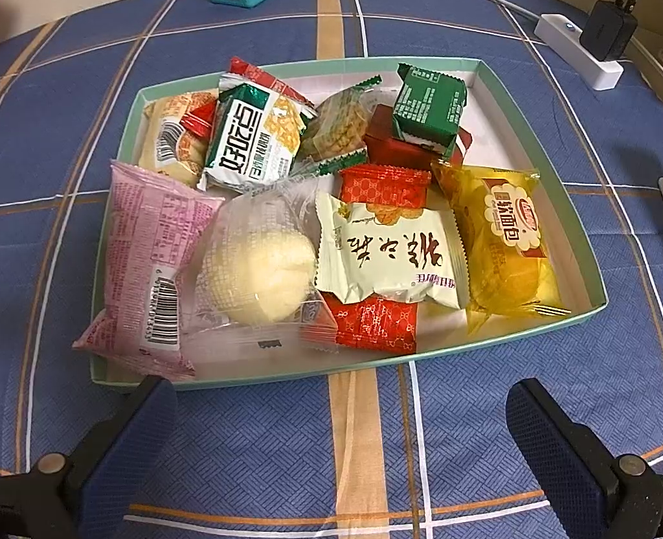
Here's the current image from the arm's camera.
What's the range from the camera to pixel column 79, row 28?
About 15.6 in.

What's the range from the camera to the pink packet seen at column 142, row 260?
About 6.6 in.

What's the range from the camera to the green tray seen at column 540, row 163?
About 9.8 in.

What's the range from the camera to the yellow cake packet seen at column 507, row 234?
About 7.5 in.

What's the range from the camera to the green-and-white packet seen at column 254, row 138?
About 8.7 in.

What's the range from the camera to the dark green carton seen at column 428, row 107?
About 8.8 in.

